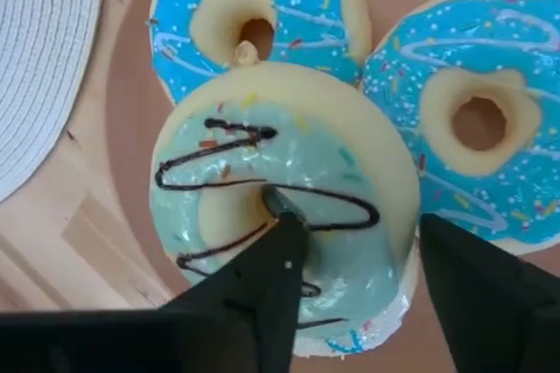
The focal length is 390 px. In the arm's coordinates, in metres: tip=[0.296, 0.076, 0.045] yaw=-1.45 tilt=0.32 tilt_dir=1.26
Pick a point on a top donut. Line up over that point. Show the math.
Top donut: at (348, 160)
Where the gripper would land: (363, 227)
Offset right in the picture ≈ -0.001 m
Offset up in the picture ≈ 0.021 m
Picture right, in the arm's axes = (cos(yaw), sin(yaw)) = (cos(-1.45), sin(-1.45)) = (0.121, -0.993)
Picture up, in the arm's axes = (-sin(yaw), cos(yaw)) = (0.993, 0.121)
Move = offset right × picture right + offset up × picture up = -0.001 × (0.121, -0.993) + 0.021 × (0.993, 0.121) = (0.021, 0.004) m
Target = tip + move = (0.296, 0.076) + (0.021, 0.004) = (0.317, 0.080) m
Distance to move = √(0.021² + 0.004²) = 0.021 m
Lined up to begin with (within 0.02 m)? 0.021 ≥ 0.02, so no
